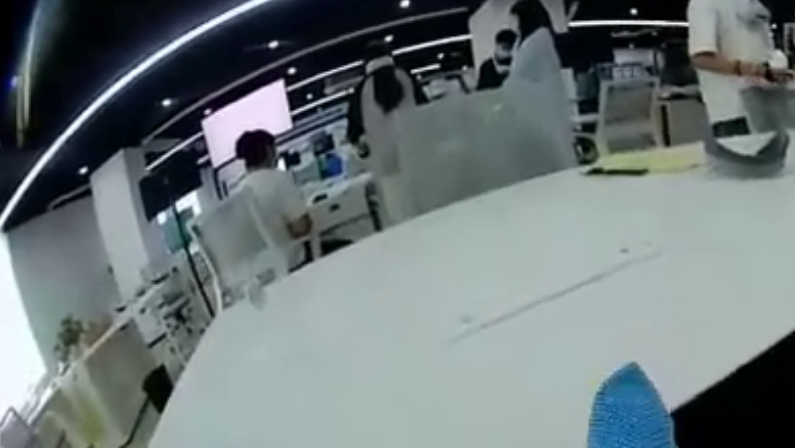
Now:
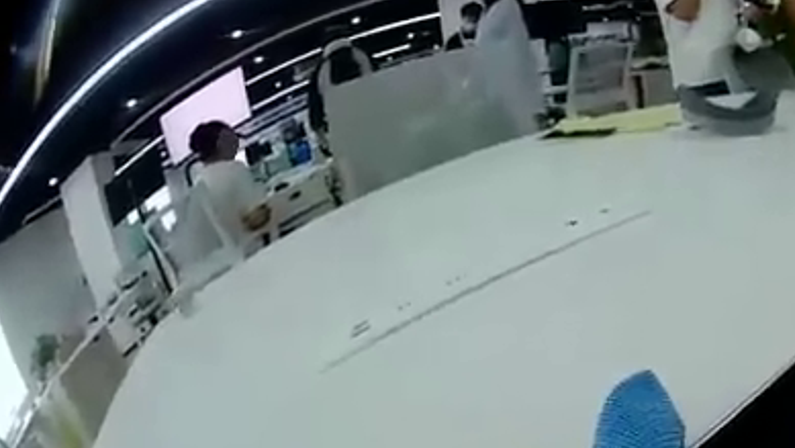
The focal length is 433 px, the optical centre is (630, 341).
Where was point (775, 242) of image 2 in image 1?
[769, 269]
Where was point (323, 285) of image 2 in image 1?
[410, 288]
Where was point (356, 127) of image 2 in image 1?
[403, 152]
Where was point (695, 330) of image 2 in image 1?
[709, 325]
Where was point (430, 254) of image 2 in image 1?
[505, 269]
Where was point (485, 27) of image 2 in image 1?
[520, 57]
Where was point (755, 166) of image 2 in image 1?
[762, 208]
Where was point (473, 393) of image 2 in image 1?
[562, 360]
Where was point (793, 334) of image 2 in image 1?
[774, 329]
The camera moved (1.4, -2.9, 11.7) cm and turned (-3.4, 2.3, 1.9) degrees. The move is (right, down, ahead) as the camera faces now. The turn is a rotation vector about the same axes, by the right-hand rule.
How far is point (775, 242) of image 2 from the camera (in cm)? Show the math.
Match in image 1: (769, 269)
Lens distortion: too large to triangulate
Depth ≈ 29.6 cm
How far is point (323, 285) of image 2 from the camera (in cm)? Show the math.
Match in image 1: (410, 288)
Lens distortion: too large to triangulate
Depth ≈ 36.1 cm
